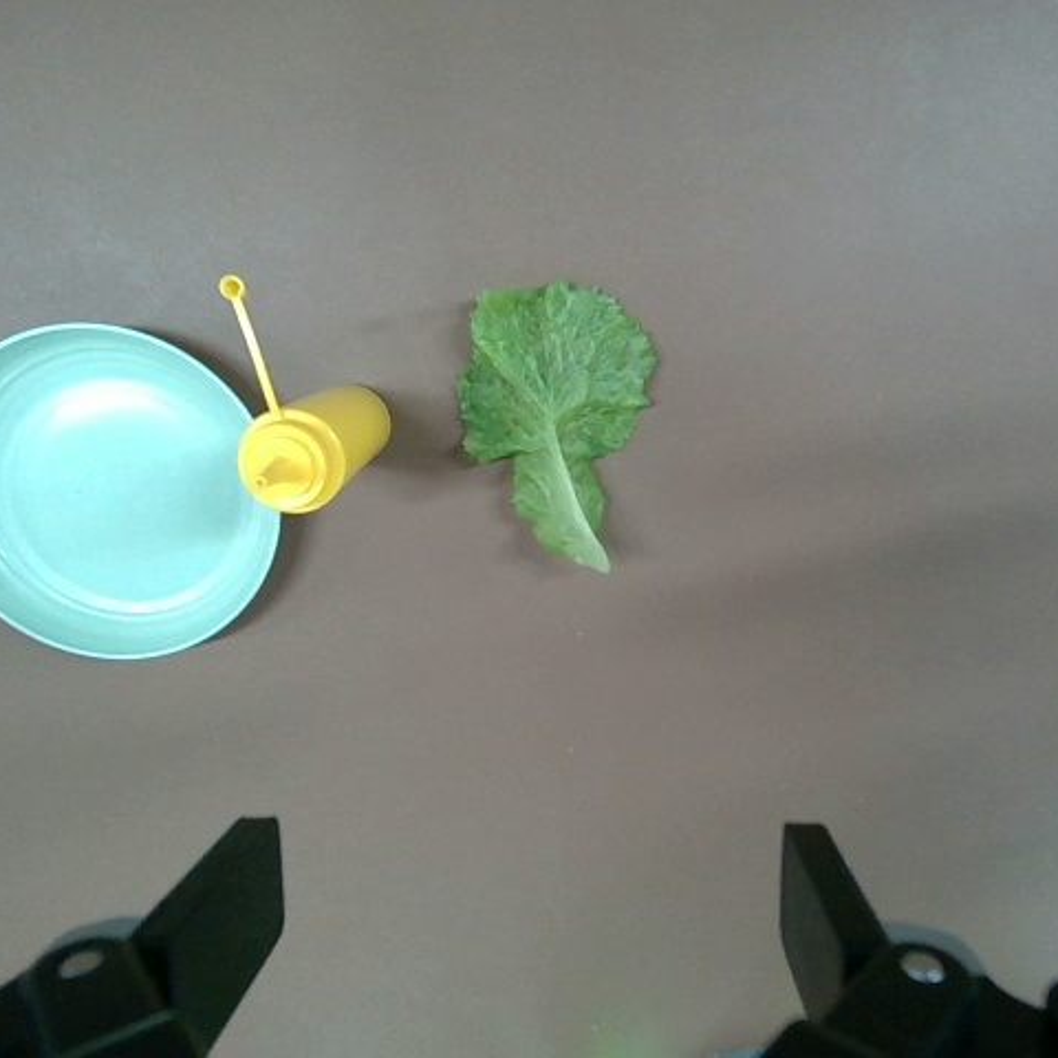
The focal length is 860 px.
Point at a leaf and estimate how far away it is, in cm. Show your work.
Position in the image: (554, 380)
Edges: (522, 516), (577, 287)
Size in the image = sqrt((577 - 522)^2 + (516 - 287)^2) = 236 px
Actual size ≈ 13.9 cm
Depth = focal length * actual size / size in the image = 860 * 13.9 / 236 = 50.7 cm
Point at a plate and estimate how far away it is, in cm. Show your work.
Position in the image: (93, 512)
Edges: (49, 327), (144, 655)
Size in the image = sqrt((144 - 49)^2 + (655 - 327)^2) = 341 px
Actual size ≈ 19.6 cm
Depth = focal length * actual size / size in the image = 860 * 19.6 / 341 = 49.4 cm
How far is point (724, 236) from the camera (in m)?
0.506
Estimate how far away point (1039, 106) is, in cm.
50.1
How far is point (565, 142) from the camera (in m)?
0.487
